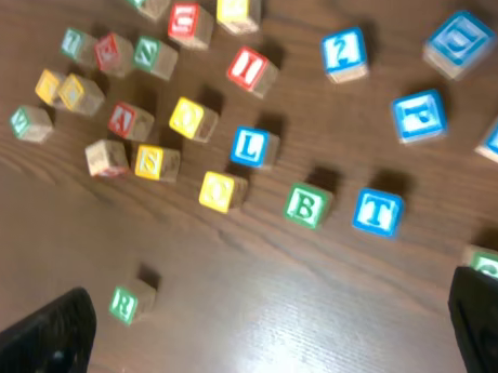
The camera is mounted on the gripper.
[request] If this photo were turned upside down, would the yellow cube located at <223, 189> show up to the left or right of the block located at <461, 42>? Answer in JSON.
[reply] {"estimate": "right"}
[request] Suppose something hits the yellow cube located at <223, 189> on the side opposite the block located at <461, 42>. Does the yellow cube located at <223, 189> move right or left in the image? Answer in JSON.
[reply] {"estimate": "right"}
